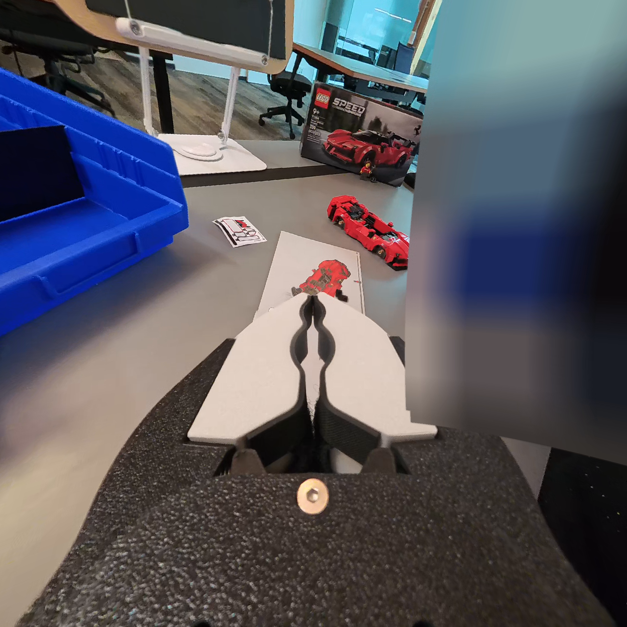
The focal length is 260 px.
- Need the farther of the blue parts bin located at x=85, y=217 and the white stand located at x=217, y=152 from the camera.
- the white stand
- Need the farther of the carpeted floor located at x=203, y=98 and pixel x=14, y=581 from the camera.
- the carpeted floor located at x=203, y=98
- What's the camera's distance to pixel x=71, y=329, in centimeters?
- 22.0 centimeters
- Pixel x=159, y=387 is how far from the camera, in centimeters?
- 20.8 centimeters
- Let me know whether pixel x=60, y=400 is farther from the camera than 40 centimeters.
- nope
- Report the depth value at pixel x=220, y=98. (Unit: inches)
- 127.9 inches
